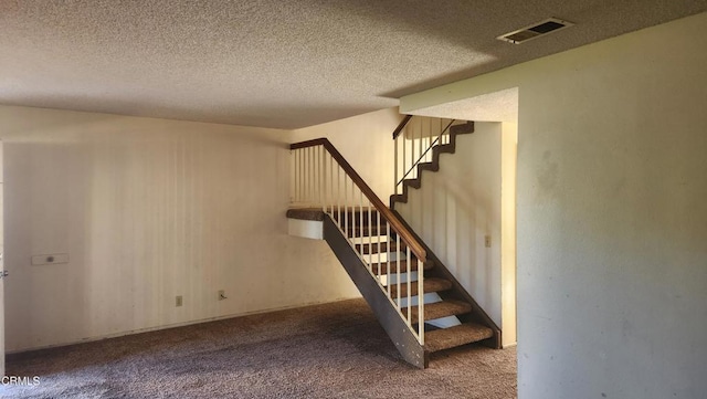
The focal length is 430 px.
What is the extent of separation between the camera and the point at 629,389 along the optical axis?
1.92 metres

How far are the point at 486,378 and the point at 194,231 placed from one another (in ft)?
10.2

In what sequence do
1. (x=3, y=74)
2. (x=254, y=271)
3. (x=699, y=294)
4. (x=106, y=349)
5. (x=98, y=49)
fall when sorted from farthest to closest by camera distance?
(x=254, y=271)
(x=106, y=349)
(x=3, y=74)
(x=98, y=49)
(x=699, y=294)

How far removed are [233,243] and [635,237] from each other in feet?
12.6

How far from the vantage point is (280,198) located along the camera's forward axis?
16.6ft

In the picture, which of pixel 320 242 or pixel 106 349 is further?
pixel 320 242

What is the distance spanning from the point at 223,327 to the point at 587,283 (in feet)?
11.4

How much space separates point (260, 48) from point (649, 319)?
2151mm

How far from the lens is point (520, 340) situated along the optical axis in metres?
2.38

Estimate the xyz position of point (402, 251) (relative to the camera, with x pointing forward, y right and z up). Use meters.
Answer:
(4.54, 0.52, -0.55)

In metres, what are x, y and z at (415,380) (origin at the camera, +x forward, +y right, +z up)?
(3.11, 0.45, -1.31)

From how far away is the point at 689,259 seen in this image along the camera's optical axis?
1.73 m

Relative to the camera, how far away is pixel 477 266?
4.00 m

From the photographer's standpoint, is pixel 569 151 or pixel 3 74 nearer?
pixel 569 151

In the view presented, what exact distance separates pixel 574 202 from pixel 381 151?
12.6 feet

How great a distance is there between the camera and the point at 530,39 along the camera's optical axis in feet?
6.52

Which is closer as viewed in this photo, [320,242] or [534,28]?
[534,28]

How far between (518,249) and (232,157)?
10.9 feet

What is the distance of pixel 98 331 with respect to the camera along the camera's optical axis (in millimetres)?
4008

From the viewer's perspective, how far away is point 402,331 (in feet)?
11.4

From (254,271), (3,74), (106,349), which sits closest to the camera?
(3,74)

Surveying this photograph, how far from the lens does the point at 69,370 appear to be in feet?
10.8

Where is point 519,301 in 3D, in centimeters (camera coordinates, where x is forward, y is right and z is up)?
(239, 92, -56)
